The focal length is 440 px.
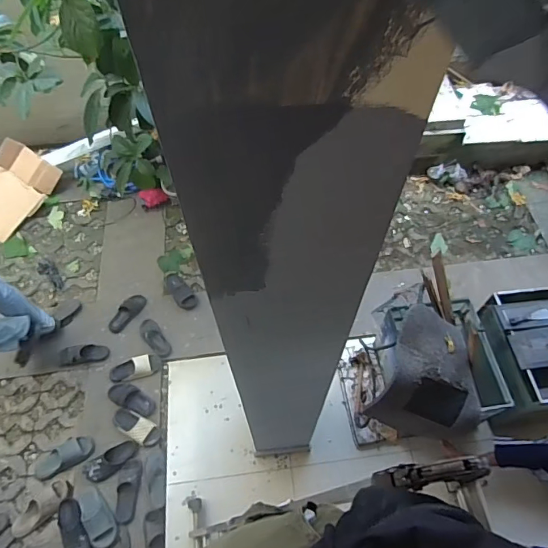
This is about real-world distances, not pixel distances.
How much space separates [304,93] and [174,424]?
214.5 cm

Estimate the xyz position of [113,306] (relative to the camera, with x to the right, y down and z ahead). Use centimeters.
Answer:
(-89.8, 16.6, 254.9)

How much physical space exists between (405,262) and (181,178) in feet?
7.977

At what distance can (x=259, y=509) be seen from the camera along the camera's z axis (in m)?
0.875

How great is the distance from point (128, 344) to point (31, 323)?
0.481 meters

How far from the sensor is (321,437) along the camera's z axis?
217.6 centimetres

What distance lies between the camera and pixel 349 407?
7.249 feet

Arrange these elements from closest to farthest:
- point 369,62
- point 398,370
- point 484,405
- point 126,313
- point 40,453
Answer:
1. point 369,62
2. point 398,370
3. point 484,405
4. point 40,453
5. point 126,313

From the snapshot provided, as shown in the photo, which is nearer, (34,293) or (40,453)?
(40,453)

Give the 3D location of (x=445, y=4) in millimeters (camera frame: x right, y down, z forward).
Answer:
(94, -148, 227)

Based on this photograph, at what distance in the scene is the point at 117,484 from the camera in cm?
213.7

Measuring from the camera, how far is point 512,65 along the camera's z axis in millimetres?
225

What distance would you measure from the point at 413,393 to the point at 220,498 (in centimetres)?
99.4

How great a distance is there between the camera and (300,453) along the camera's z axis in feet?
7.027

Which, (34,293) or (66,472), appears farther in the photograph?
(34,293)

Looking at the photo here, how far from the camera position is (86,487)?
212.9 cm

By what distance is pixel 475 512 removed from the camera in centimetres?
69.8

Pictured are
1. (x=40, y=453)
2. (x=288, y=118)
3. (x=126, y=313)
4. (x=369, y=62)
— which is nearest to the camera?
(x=369, y=62)

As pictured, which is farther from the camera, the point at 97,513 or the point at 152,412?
the point at 152,412

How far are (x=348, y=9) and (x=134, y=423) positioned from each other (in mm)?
2258

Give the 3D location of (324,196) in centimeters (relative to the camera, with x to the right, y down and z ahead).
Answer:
(7.1, -11.0, 60.0)

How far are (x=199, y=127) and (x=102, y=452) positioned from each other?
84.99 inches

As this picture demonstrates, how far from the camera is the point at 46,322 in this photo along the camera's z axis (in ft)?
7.771
